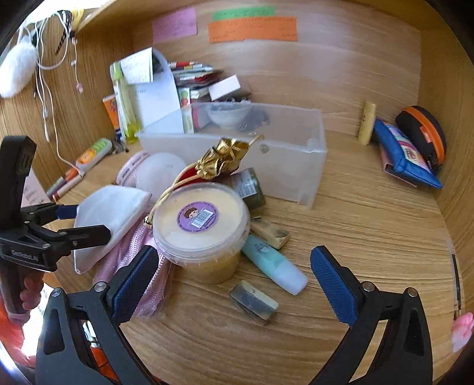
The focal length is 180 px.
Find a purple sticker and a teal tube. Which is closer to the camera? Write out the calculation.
Purple sticker: pixel (201, 225), depth: about 11.3 cm
Teal tube: pixel (272, 264), depth: about 14.2 cm
Compare the depths: 11.3 < 14.2
Closer: purple sticker
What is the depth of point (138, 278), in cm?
7.7
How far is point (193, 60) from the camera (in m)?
0.370
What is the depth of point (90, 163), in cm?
32.2
